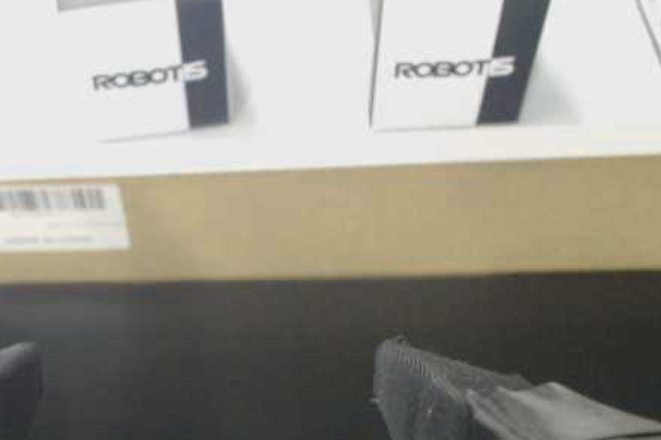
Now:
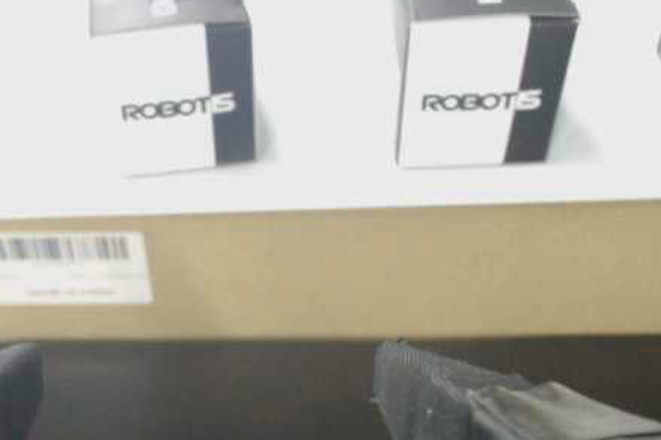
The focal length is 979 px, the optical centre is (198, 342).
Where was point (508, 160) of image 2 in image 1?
[481, 122]
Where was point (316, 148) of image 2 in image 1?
[291, 107]
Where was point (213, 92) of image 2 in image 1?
[184, 61]
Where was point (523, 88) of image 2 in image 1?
[496, 55]
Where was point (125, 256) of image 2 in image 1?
[102, 207]
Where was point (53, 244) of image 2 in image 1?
[29, 196]
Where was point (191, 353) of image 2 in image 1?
[171, 296]
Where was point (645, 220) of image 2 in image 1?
[617, 168]
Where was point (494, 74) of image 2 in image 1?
[467, 42]
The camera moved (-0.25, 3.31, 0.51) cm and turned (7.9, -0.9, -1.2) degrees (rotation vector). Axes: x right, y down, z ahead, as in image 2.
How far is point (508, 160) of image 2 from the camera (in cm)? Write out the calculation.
Match in image 1: (481, 122)
Lens distortion: small
With the camera's turn undone = (481, 122) rotated by (-7.9, 0.9, 1.2) degrees = (495, 266)
Parallax in y = 266 - 160 = 106 px
Pixels from centre = 266 - 342 = -76 px
Depth = (focal length * move down - pixels from centre * move ahead) / parallax = (979 * 3.31 - (-76) * 0.51) / 106 = (3240.49 - (-38.76)) / 106 = 3279.25 / 106 = 30.9 cm
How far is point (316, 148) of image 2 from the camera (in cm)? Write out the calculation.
Match in image 1: (291, 107)
Lens distortion: small
With the camera's turn undone = (291, 107) rotated by (-7.9, 0.9, 1.2) degrees = (308, 248)
Parallax in y = 248 - 148 = 100 px
Pixels from centre = 248 - 342 = -94 px
Depth = (focal length * move down - pixels from centre * move ahead) / parallax = (979 * 3.31 - (-94) * 0.51) / 100 = (3240.49 - (-47.94)) / 100 = 3288.43 / 100 = 32.9 cm
